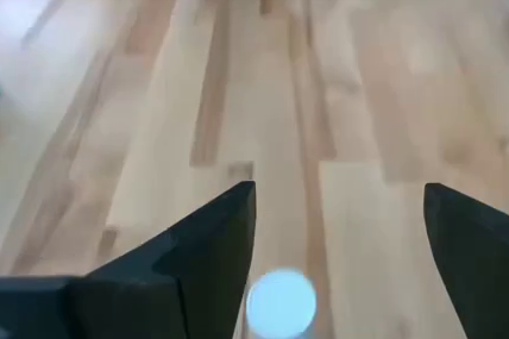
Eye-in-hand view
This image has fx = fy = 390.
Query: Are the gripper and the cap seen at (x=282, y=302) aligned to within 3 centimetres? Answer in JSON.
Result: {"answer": false}
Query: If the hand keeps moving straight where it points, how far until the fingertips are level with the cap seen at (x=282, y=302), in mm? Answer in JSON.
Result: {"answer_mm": 14}
